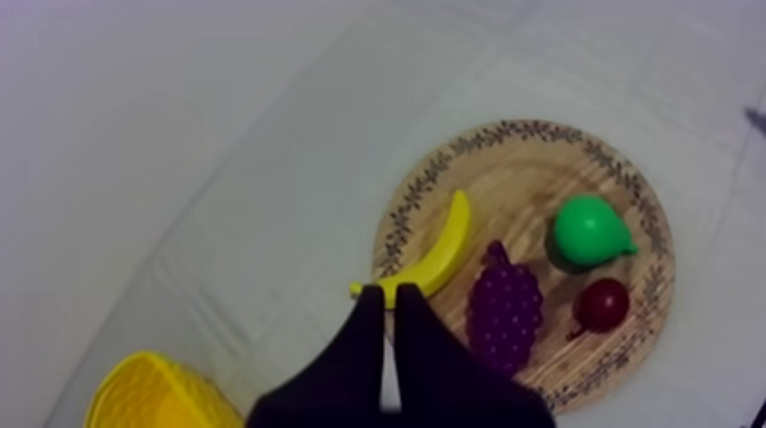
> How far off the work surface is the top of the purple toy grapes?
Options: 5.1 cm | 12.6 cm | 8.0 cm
5.1 cm
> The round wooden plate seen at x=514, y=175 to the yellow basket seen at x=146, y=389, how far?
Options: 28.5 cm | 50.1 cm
50.1 cm
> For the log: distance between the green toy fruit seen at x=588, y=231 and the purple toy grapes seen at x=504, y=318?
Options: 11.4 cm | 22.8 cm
11.4 cm
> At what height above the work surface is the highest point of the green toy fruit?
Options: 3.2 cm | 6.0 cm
6.0 cm
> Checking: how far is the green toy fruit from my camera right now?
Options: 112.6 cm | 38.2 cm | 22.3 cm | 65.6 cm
38.2 cm
